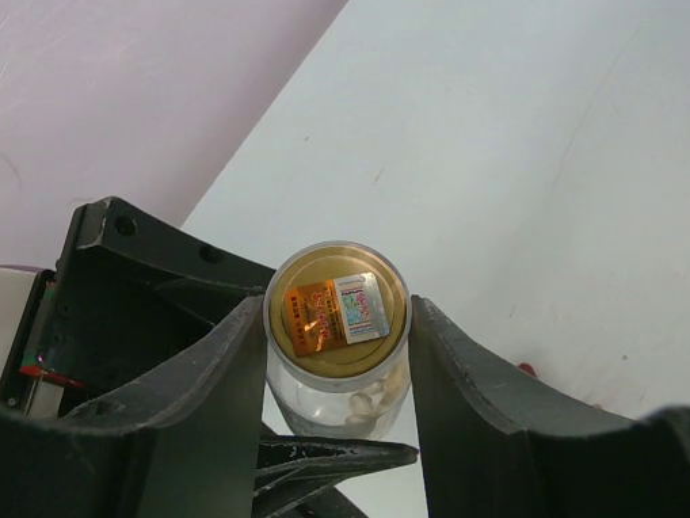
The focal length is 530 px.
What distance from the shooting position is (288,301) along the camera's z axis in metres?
0.141

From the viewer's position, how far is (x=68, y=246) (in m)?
0.181

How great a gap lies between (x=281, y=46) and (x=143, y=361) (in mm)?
749

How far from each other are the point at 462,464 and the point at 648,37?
649 mm

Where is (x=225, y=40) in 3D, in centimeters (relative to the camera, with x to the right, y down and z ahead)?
(-17.4, -31.9, 76.2)

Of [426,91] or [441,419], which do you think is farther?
[426,91]

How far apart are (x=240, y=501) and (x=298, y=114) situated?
71.6cm

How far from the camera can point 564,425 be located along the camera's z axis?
65mm

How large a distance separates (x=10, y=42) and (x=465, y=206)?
535 millimetres

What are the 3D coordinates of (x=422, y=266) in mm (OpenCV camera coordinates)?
(85, 8, 585)

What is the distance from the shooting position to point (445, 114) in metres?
0.658

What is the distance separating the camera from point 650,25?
58.3cm

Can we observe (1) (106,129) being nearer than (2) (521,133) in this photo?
No

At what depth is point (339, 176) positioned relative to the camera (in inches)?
27.13

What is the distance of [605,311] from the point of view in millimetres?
486

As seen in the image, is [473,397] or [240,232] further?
[240,232]

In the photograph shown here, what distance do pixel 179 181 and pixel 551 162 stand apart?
1.737ft

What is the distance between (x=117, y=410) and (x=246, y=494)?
0.048 m

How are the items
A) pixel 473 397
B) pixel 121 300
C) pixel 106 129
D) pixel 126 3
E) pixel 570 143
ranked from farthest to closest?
pixel 106 129, pixel 126 3, pixel 570 143, pixel 121 300, pixel 473 397

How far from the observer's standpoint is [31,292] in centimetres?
17.5

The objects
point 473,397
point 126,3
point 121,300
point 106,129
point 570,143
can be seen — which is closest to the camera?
point 473,397

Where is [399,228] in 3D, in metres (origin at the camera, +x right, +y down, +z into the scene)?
(0.063, -0.036, 0.618)

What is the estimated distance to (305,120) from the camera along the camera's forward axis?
76.0 centimetres
